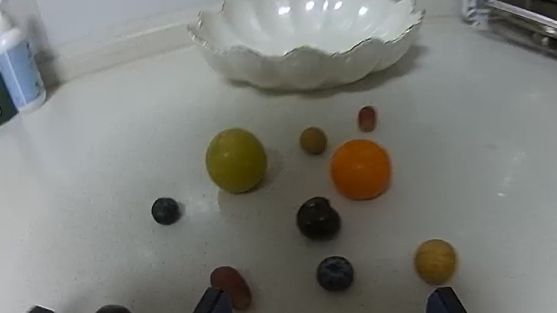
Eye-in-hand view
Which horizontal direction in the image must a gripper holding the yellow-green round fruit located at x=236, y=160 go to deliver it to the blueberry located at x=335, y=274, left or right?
right

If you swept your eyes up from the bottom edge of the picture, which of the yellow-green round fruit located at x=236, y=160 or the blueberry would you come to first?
the blueberry

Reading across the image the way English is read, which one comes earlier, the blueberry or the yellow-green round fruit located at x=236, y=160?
the yellow-green round fruit

